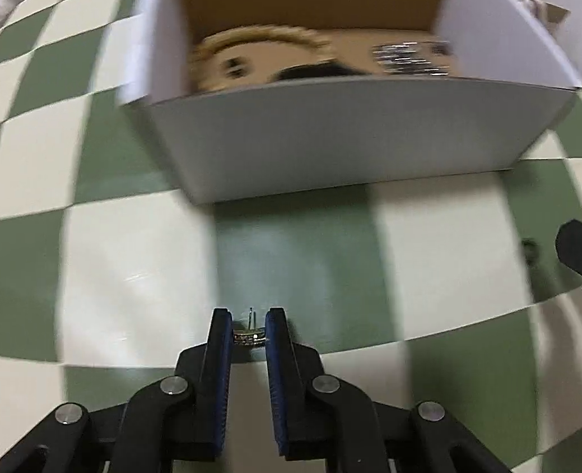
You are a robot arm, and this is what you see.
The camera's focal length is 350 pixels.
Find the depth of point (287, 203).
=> 15.2 cm.
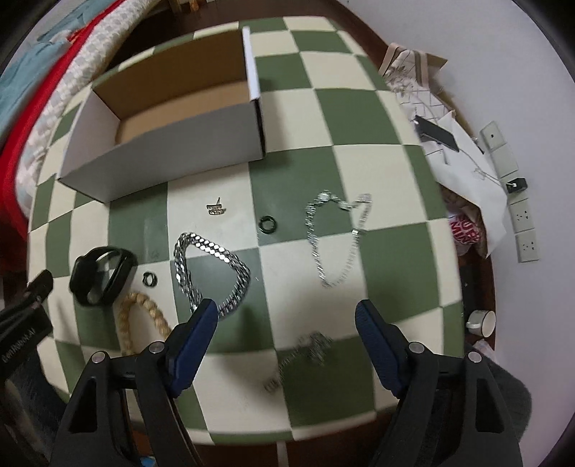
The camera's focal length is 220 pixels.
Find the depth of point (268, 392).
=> 14.8 cm.
